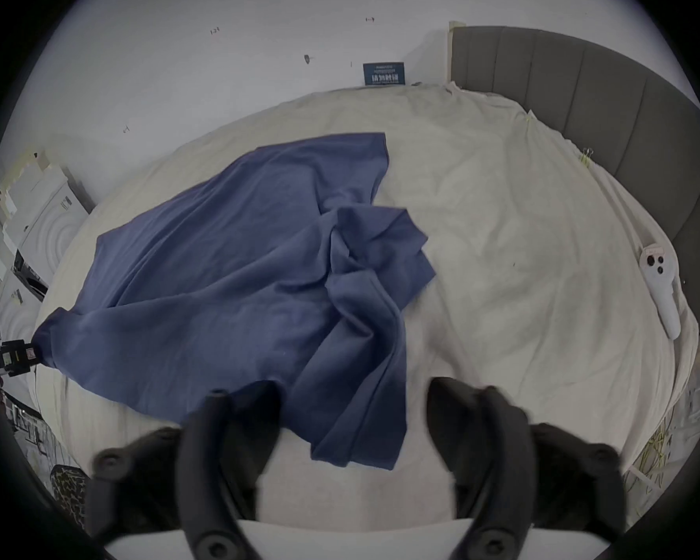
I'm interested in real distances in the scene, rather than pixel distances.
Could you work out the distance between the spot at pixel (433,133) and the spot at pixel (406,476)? 41.7 cm.
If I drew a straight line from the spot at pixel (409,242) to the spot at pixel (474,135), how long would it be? 25.7 cm.
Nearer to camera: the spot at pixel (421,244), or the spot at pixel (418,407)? The spot at pixel (418,407).
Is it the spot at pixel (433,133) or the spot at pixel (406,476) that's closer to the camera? The spot at pixel (406,476).
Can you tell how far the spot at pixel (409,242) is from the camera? 21.1 cm.
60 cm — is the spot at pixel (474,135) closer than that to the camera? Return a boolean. True
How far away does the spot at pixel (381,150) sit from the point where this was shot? 25.9 cm.
